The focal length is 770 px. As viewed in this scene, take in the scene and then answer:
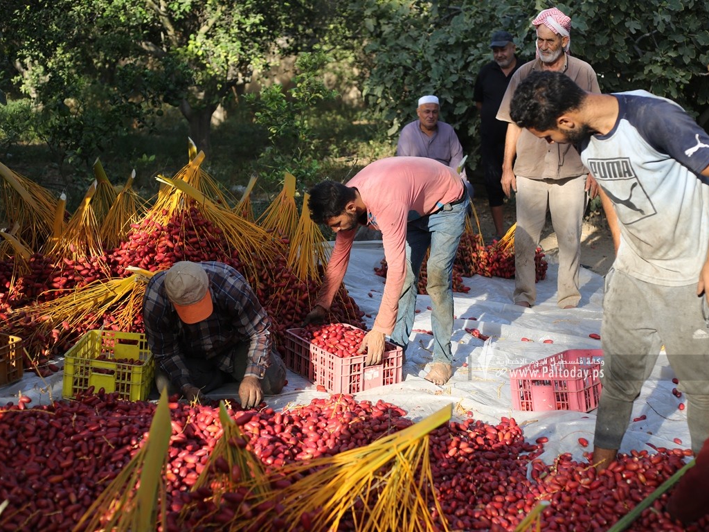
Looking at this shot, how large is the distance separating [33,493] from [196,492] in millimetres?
603

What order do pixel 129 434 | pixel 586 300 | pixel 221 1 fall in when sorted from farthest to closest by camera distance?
pixel 221 1 → pixel 586 300 → pixel 129 434

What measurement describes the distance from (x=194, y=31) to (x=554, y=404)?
713cm

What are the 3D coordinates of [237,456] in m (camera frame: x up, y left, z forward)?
(-0.59, 0.37, 2.42)

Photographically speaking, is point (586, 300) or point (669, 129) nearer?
point (669, 129)

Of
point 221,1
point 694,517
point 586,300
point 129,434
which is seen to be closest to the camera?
point 694,517

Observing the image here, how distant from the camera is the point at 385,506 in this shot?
2397 millimetres

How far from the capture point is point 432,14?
808cm

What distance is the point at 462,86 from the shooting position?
7.46 meters

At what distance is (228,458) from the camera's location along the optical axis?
2414 mm

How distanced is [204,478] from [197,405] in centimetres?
88

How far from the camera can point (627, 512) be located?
2.53 metres

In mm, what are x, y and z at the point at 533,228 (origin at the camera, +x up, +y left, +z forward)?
(250, -1209, 5193)

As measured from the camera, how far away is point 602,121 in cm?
248

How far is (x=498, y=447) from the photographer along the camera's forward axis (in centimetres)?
323

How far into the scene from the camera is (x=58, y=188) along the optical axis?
26.7 feet

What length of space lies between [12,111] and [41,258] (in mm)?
6197

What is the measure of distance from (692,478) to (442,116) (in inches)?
231

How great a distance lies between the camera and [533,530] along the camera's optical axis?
8.57 feet

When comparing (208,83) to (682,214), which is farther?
(208,83)

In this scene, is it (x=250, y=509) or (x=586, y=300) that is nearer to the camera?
(x=250, y=509)

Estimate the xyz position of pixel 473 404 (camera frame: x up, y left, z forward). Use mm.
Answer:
(-672, -575, 3732)

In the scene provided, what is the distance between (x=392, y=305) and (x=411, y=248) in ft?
2.19
